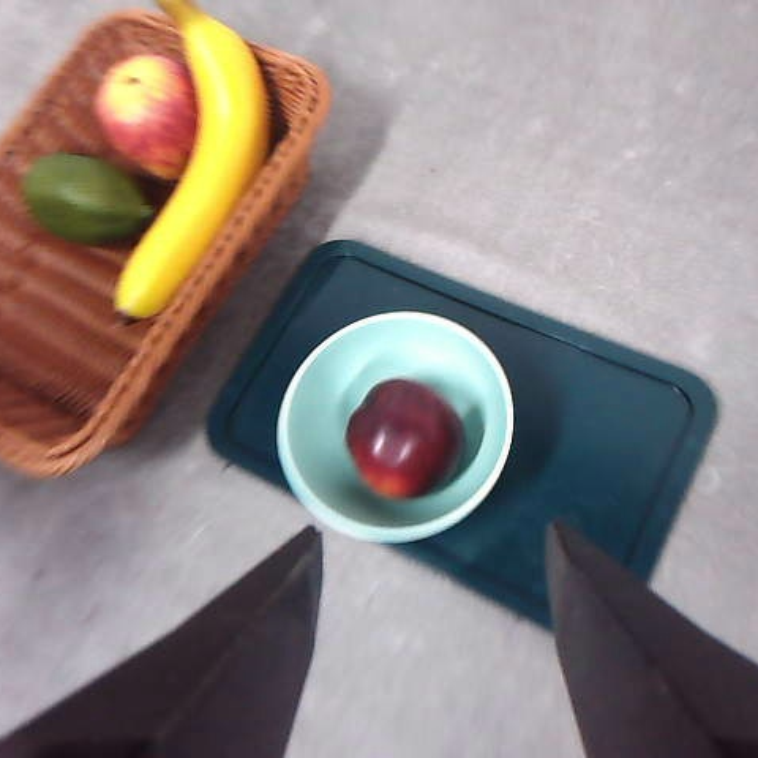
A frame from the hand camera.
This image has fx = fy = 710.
- Am I, at my fingertips, closer than 0.5 meters to the teal bowl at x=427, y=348?
- yes
- Would you say the basket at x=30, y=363 is less than 0.2 meters from the gripper's fingertips?
- no
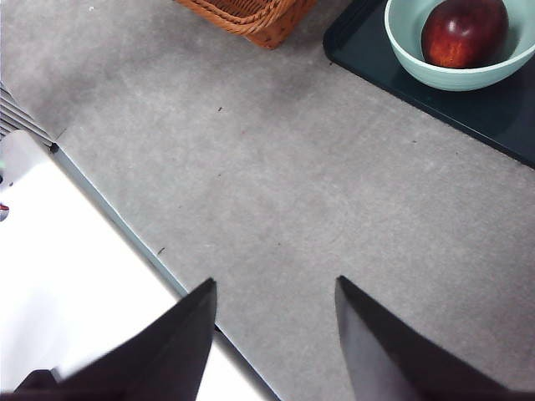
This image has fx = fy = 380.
- Am I, at my fingertips, closer than 0.2 meters to the dark tray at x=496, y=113?
- no
- Would you say the teal bowl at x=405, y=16 is less than 0.12 meters from the gripper's fingertips?
- no
